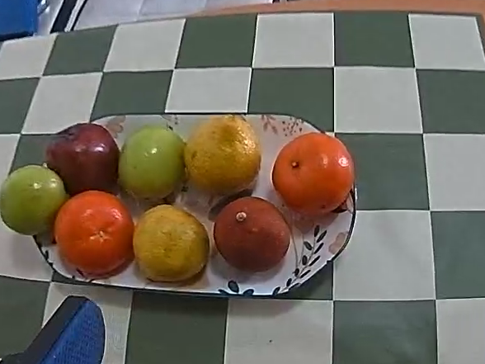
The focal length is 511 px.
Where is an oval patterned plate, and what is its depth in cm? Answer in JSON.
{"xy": [330, 249], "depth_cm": 36.8}
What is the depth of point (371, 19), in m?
0.510
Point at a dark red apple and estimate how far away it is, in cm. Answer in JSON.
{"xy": [84, 155], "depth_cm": 37.3}
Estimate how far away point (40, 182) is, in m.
0.351
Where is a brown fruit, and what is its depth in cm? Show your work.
Location: (252, 231)
Endpoints: (249, 195), (254, 274)
Apparent span = √((254 − 249)² + (274 − 195)²) = 79 px
Real span ≈ 5.6 cm
Depth = focal length × real span / apparent span = 511 × 5.6 / 79 = 36.2 cm
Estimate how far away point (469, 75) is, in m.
0.470
